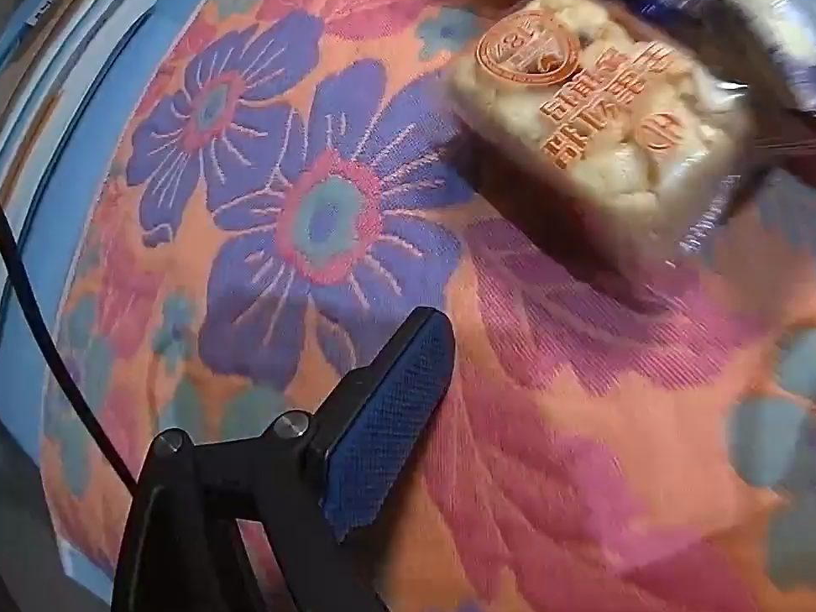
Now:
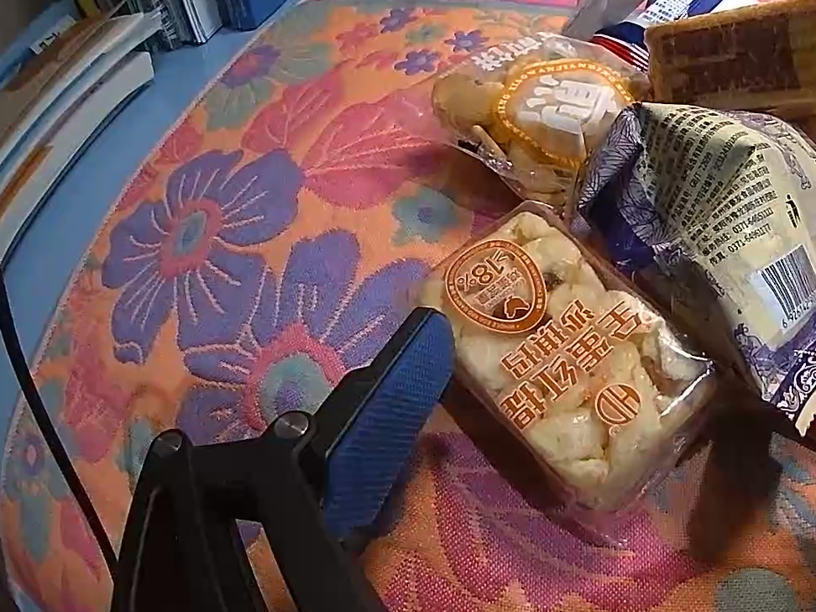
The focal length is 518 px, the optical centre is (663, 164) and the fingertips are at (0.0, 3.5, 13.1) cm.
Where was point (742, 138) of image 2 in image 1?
out of view
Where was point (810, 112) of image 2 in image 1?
out of view
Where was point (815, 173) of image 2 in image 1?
out of view
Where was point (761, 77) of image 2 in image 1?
out of view
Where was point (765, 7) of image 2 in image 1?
out of view
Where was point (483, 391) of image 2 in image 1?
[522, 147]
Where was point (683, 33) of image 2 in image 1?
out of view
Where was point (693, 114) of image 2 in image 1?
out of view
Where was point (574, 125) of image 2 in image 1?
out of view
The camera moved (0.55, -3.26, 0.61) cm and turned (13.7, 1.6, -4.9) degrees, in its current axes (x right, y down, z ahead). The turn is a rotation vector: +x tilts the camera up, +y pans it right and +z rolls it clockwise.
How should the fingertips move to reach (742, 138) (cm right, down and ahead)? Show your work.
Match in image 1: out of view, so can't triangulate
Depth: about 13.9 cm
Right of the camera = (x - centre x) * depth / focal length = (742 - 663) * 13.9 / 518 = 2.1 cm
Down from the camera = (y - centre y) * depth / focal length = (138 - 164) * 13.9 / 518 = -0.7 cm
From the fingertips = (right, down, depth) - fingertips = (2.1, -0.7, 13.9) - (0.0, 3.5, 13.1) = (2.1, -4.2, 0.8) cm
Between the fingers? no
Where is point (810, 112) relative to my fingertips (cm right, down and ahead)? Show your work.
Match in image 1: out of view, so can't triangulate
Depth: about 17.6 cm
Right of the camera = (x - centre x) * depth / focal length = (810 - 663) * 17.6 / 518 = 5.0 cm
Down from the camera = (y - centre y) * depth / focal length = (112 - 164) * 17.6 / 518 = -1.8 cm
From the fingertips = (right, down, depth) - fingertips = (5.0, -1.8, 17.6) - (0.0, 3.5, 13.1) = (5.0, -5.3, 4.5) cm
Between the fingers? no
